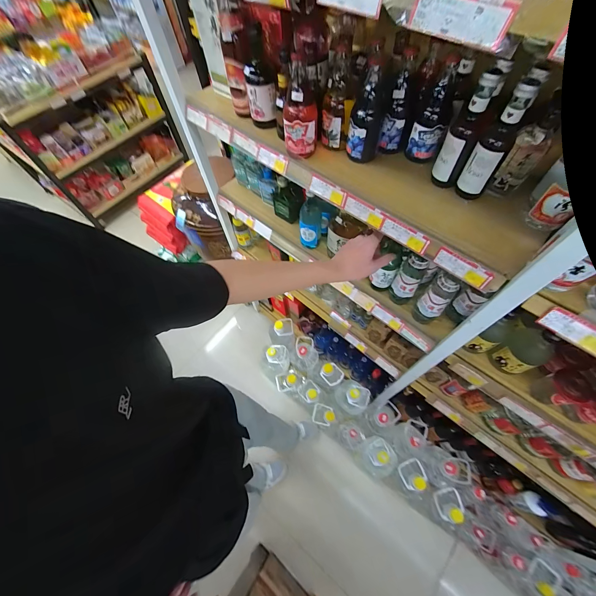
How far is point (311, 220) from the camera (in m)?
0.781
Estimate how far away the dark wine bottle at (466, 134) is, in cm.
48.5
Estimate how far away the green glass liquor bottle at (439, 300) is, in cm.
67.1
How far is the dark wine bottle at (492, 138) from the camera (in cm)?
46.8
